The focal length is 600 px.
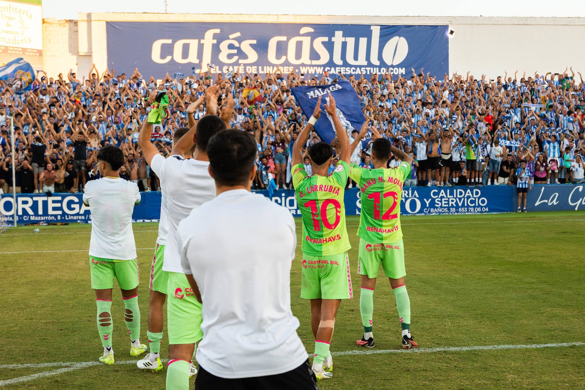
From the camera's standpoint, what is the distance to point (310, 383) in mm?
2730

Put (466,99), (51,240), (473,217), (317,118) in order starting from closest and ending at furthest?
(317,118), (51,240), (473,217), (466,99)

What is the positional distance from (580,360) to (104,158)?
514cm

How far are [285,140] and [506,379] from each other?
723 inches

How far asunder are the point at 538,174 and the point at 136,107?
17.0 m

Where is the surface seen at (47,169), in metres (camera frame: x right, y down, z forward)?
(-8.34, -0.88, 20.44)

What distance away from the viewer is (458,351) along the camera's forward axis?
20.7 feet

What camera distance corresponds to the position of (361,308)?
6629 millimetres

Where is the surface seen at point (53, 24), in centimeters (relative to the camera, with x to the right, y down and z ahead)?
(-1379, -984, 3450)

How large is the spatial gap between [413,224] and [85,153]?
11826mm

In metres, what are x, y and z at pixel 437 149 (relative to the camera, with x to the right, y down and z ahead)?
(5.80, -1.81, 23.89)

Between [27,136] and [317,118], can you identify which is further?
[27,136]

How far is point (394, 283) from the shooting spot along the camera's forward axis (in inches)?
263

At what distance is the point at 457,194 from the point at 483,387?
1828 centimetres

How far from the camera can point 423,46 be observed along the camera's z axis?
3697 cm

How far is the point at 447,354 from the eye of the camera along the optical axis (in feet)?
20.4

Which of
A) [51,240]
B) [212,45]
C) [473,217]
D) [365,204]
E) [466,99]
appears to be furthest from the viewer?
[212,45]

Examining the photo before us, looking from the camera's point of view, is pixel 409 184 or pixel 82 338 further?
pixel 409 184

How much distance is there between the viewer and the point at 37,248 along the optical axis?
14.7m

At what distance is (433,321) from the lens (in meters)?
7.61

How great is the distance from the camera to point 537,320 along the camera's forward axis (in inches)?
296

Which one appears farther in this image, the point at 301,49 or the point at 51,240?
the point at 301,49

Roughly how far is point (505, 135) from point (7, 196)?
63.1 ft
